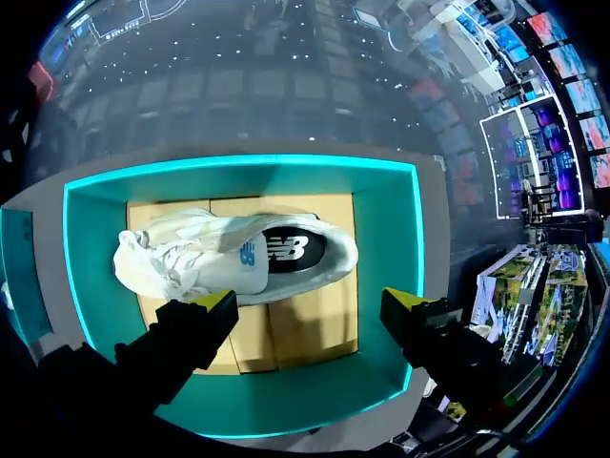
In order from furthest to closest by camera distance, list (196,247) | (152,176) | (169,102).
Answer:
1. (169,102)
2. (196,247)
3. (152,176)

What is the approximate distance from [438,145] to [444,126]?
0.13 meters

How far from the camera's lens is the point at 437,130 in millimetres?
430

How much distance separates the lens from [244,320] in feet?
0.83

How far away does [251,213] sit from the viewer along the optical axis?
0.873 feet

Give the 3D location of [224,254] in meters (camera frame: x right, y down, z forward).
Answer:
(-0.075, 0.031, 0.166)

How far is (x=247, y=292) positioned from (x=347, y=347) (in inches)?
9.36

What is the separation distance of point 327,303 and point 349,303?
39 millimetres

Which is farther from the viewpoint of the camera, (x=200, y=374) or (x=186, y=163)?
(x=200, y=374)

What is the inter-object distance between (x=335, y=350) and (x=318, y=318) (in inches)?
3.05

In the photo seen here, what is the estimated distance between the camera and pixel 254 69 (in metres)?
0.28

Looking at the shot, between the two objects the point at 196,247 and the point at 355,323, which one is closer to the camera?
the point at 196,247

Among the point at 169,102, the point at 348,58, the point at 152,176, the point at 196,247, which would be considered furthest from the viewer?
the point at 348,58

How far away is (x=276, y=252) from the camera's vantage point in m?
0.23

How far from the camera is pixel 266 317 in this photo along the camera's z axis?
0.865 ft

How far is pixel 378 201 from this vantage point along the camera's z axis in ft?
0.81

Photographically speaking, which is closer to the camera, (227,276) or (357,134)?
(227,276)

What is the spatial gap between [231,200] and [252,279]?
132mm

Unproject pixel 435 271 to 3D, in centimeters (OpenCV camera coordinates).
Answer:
(28.2, 11.6, 37.9)

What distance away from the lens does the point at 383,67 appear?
0.38 metres

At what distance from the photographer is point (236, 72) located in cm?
27.2

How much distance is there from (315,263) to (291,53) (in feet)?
1.29

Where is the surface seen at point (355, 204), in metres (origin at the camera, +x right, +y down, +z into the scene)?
(0.071, -0.023, 0.303)
